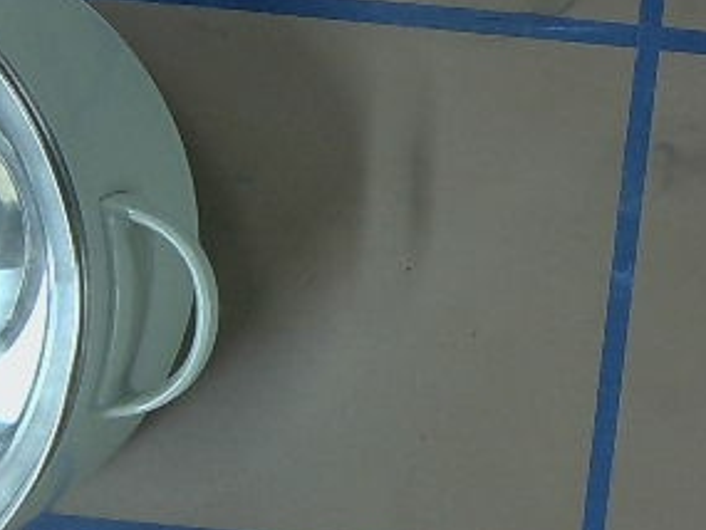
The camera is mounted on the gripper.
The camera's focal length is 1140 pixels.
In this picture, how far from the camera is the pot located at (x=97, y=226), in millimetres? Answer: 383 mm
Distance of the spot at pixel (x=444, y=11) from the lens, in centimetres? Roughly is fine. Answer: 47 cm
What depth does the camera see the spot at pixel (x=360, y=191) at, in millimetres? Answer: 494 mm
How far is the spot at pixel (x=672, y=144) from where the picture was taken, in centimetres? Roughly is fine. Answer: 47 cm
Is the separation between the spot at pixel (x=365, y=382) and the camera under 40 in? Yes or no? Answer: Yes
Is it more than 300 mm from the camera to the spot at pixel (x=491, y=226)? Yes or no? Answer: Yes
